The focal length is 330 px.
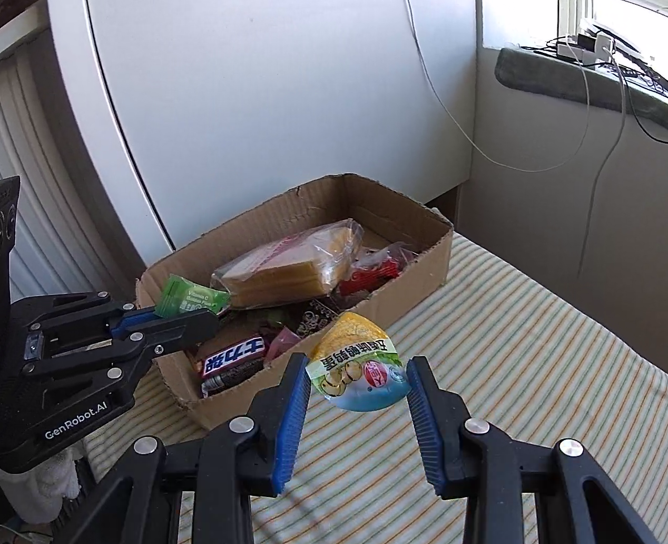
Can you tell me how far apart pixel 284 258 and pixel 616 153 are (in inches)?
21.70

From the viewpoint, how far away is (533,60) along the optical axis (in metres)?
0.41

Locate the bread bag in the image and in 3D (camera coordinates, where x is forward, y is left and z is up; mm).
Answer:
(290, 265), at (241, 32, 5)

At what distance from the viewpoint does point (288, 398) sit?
91 millimetres

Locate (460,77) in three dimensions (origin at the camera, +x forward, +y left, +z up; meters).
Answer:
(0.510, -0.236, 0.377)

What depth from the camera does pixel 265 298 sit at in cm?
25.7

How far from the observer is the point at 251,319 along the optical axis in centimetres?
28.5

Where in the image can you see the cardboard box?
[422,270]

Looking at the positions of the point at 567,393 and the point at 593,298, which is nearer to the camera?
the point at 567,393

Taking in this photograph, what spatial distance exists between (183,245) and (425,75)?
18.23 inches

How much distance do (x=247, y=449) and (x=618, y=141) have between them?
2.032ft

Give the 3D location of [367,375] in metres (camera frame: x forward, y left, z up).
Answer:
(0.111, -0.012, -0.037)

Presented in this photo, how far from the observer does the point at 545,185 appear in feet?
1.71

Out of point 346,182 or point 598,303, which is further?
point 598,303

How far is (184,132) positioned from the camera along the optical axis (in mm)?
309

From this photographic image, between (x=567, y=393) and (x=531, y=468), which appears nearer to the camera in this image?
(x=531, y=468)

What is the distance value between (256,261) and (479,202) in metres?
0.61

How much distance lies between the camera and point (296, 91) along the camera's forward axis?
36.4 cm

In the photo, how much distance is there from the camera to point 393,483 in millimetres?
180
